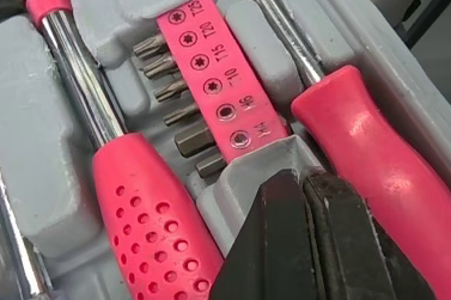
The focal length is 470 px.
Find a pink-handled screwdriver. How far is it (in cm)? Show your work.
Position in the image: (166, 251)
Endpoints: (102, 210), (176, 177)
Size in pixels = √((176 − 102)² + (210 − 177)²) = 81 px
Actual size ≈ 1.8 cm
Distance from the camera = focal length × actual size ÷ size in pixels = 470 × 1.8 ÷ 81 = 10.4 cm
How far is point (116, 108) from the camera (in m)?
0.121
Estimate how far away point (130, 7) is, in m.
0.123
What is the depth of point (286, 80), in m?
0.114
